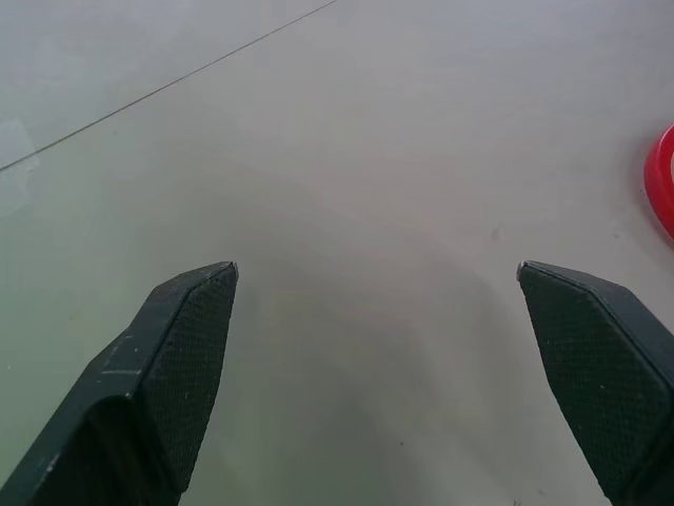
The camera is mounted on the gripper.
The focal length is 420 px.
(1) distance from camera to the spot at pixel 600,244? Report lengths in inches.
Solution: Approx. 5.3 inches
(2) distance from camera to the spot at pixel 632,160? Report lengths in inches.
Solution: Approx. 5.9 inches
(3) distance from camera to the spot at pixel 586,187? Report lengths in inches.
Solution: Approx. 5.7 inches
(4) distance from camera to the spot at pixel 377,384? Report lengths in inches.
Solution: Approx. 4.3 inches
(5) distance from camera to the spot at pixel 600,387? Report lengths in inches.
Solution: Approx. 2.7 inches
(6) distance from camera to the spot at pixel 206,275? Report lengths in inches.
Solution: Approx. 3.3 inches
